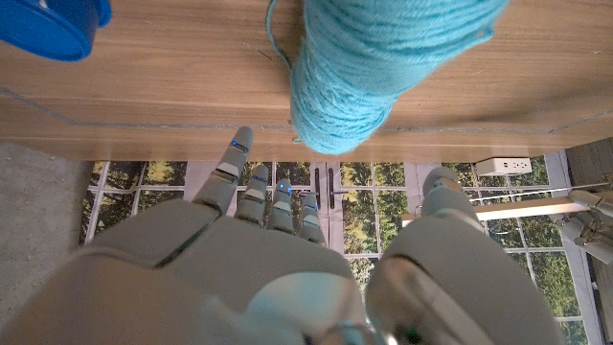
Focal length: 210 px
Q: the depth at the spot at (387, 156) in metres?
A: 0.680 m
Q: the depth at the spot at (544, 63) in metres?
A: 0.285 m
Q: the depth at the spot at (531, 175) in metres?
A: 0.784 m
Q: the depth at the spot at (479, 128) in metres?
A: 0.486 m
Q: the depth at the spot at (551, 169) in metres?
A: 0.779 m
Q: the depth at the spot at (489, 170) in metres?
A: 0.729 m
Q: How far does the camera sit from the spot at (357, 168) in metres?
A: 0.726 m
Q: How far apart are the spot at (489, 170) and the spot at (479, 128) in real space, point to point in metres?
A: 0.342 m
